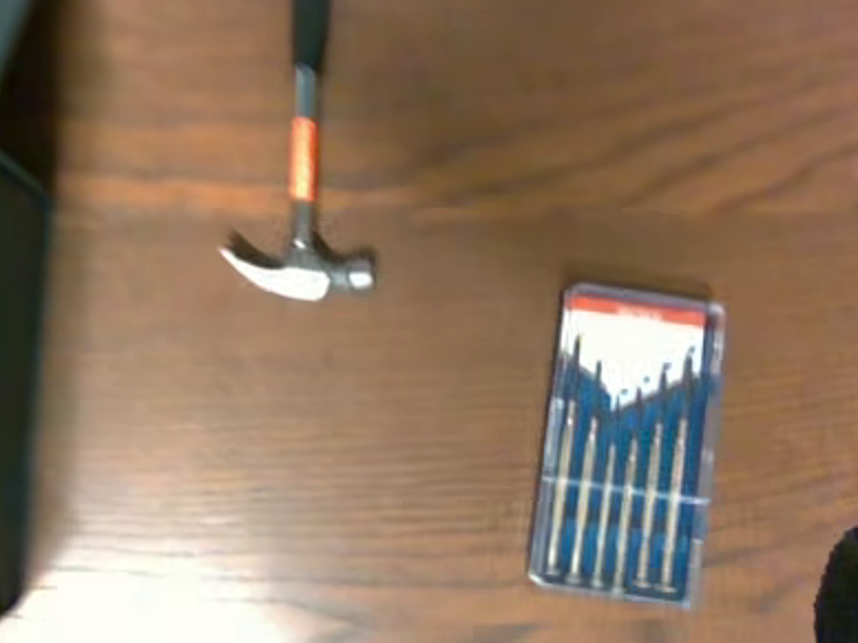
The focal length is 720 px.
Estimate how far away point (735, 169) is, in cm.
33.5
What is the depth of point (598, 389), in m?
0.320
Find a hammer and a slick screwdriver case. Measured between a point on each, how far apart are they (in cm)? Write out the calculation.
Hammer: at (312, 275), depth ~ 32.2 cm
Slick screwdriver case: at (633, 409), depth ~ 31.9 cm
Gap across the image ~ 15.5 cm
Depth gap = 32.2 - 31.9 = 0.3 cm
Straight-line distance = sqrt(gap across the image**2 + depth gap**2) = sqrt(15.5**2 + 0.3**2) = 15.5 cm
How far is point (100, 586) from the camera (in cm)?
31.0
